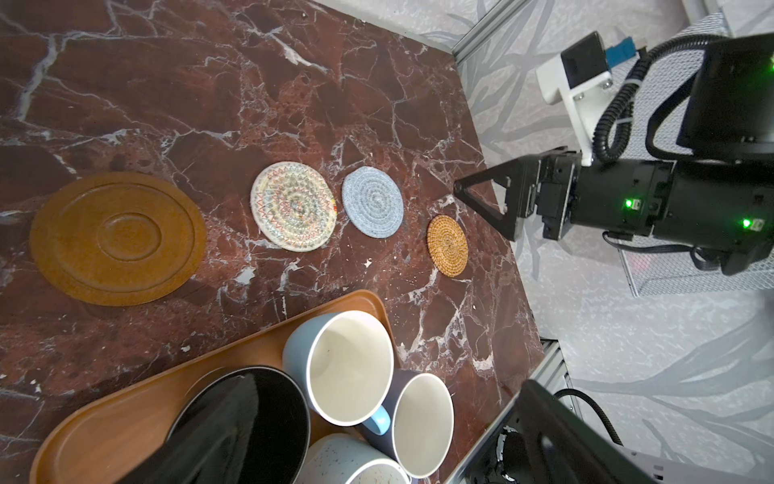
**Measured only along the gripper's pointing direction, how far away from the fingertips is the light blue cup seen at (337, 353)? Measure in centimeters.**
16.1 centimeters

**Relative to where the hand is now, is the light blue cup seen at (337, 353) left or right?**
left

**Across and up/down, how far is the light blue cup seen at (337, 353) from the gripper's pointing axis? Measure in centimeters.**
left: 5.2 centimeters, then down: 15.7 centimeters

